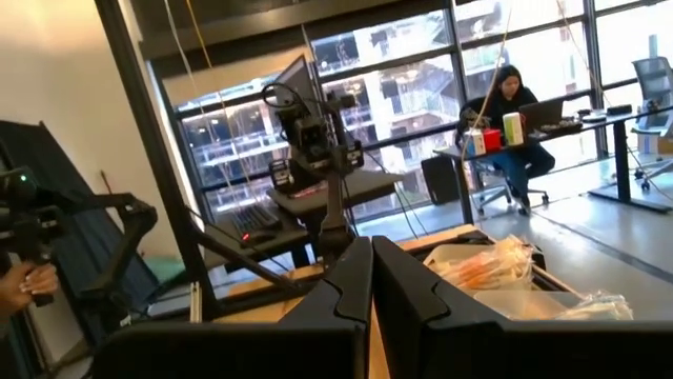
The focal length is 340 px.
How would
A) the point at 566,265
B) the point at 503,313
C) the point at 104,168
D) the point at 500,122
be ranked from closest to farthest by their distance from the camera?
the point at 503,313 → the point at 566,265 → the point at 500,122 → the point at 104,168

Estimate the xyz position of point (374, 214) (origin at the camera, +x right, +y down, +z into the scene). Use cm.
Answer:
(35.9, 28.5, 391.9)

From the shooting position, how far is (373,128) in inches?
149.62

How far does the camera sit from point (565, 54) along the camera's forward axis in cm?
378.1

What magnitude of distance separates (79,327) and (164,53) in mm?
2595

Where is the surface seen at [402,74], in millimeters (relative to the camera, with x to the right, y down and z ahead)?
(640, -1253, 3722)

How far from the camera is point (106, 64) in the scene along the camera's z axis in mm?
3340

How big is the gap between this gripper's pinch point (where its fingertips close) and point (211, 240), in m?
0.792

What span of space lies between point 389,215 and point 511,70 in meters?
1.899

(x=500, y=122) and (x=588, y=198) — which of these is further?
(x=588, y=198)

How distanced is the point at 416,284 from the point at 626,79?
5110 mm

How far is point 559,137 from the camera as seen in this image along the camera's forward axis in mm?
2451

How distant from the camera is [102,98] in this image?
11.084 ft

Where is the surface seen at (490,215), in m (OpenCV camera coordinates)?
(1.470, 0.260, 3.408)

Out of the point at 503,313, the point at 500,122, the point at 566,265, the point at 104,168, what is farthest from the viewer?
the point at 104,168

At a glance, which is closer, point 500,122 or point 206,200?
point 500,122

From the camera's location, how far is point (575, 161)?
3.754 meters

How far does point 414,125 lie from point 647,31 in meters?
2.800

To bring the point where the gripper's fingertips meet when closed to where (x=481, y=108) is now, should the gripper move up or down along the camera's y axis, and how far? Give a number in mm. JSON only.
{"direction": "up", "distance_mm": 699}

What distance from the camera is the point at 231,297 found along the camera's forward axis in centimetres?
91.0

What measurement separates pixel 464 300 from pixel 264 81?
386.5 cm

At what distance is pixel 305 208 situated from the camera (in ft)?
3.962

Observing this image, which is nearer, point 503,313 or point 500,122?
point 503,313

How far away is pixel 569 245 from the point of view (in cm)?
248.4

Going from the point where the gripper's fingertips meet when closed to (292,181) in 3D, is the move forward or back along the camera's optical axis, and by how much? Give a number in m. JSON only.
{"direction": "forward", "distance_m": 0.526}

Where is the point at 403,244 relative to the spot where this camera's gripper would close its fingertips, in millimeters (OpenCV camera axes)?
(167, 147, 909)

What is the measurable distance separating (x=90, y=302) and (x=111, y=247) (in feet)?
8.379
